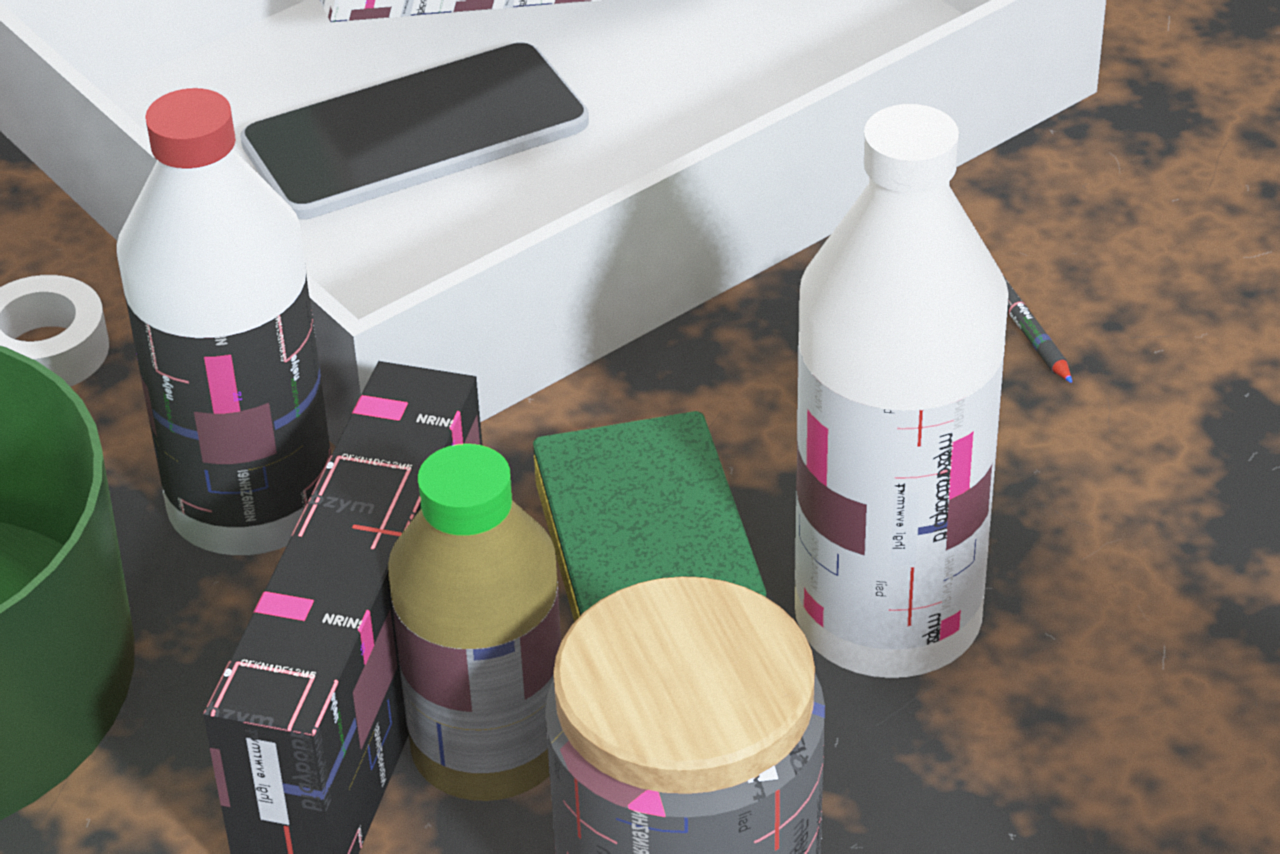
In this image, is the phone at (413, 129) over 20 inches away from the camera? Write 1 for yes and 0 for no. 1
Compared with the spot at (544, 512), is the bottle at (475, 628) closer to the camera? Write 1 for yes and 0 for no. 1
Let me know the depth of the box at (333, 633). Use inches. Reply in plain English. That's 37.2 inches.
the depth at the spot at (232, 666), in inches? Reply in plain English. Maybe 36.9 inches.
